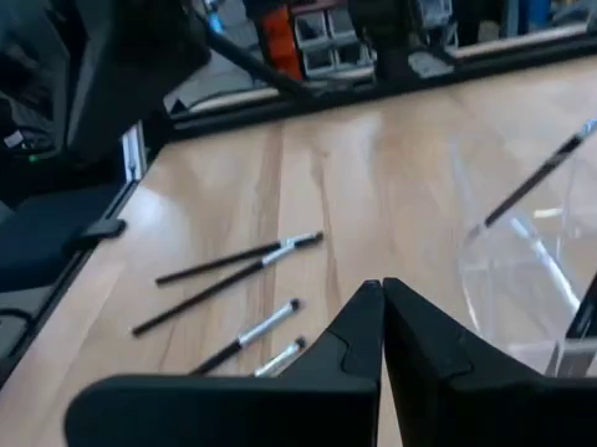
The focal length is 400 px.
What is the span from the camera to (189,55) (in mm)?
205

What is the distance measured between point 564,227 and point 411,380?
0.27m

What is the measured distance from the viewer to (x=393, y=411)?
7.91 inches

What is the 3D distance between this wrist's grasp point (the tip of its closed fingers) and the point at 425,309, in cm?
2.7

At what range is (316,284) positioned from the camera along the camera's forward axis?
29.2 centimetres

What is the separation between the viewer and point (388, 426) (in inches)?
7.70

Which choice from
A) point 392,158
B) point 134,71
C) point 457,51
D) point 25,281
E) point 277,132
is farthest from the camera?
point 25,281

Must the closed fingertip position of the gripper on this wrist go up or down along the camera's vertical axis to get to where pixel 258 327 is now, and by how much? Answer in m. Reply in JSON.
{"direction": "down", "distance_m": 0.048}

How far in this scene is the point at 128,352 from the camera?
0.926 feet

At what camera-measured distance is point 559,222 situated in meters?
0.28

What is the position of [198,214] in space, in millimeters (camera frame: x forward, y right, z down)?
(418, -99, -9)

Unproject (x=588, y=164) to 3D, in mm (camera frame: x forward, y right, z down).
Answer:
(331, 255, -52)

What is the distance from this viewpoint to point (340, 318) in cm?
7.9

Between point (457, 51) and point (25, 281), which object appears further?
point (25, 281)

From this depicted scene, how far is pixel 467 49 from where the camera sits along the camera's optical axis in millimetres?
647

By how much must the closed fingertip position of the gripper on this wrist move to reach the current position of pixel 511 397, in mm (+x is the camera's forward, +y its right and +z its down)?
(-69, 0, -2)

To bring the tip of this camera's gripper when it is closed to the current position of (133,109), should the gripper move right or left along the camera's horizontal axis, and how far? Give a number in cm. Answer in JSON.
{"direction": "left", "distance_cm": 9.6}

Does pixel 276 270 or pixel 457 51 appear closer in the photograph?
pixel 276 270

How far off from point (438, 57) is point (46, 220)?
1061 millimetres

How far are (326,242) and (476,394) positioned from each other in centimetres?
28.3

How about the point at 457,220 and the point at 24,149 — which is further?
the point at 24,149

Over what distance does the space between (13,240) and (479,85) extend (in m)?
1.13

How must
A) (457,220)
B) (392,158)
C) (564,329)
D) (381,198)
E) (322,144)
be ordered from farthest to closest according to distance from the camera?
1. (322,144)
2. (392,158)
3. (381,198)
4. (457,220)
5. (564,329)

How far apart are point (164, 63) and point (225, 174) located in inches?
11.21

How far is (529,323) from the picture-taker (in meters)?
0.22

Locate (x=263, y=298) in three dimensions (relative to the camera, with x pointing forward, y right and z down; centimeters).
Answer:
(29.4, -2.4, 5.4)

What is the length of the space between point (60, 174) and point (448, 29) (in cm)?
172.7
